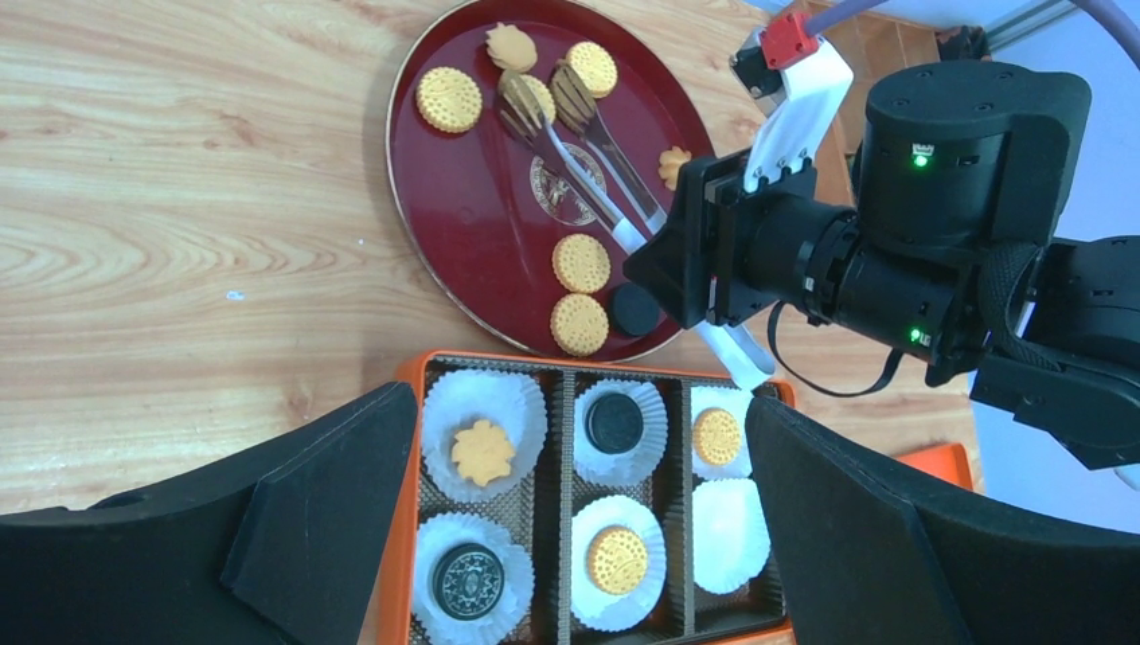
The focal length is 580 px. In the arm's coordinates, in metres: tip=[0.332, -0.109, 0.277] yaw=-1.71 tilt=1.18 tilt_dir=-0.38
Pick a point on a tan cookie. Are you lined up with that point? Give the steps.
Tan cookie: pixel (534, 97)
Going straight down, the gripper lands at: (380, 438)
Offset right in the image ≈ 0.077 m
Offset up in the image ≈ 0.248 m
Image right, in the arm's axes = (cos(yaw), sin(yaw)) = (cos(-1.71), sin(-1.71)) = (-0.139, -0.990)
Image up, in the arm's axes = (-sin(yaw), cos(yaw)) = (0.990, -0.139)
Move = offset right × image right + offset up × image up = 0.077 × (-0.139, -0.990) + 0.248 × (0.990, -0.139) = (0.235, -0.111) m
Goal = tip + move = (0.332, -0.109) + (0.235, -0.111) = (0.567, -0.220) m
Distance to move = √(0.235² + (-0.111)²) = 0.260 m
Lined up (within 0.02 m)? 0.260 ≥ 0.02, so no
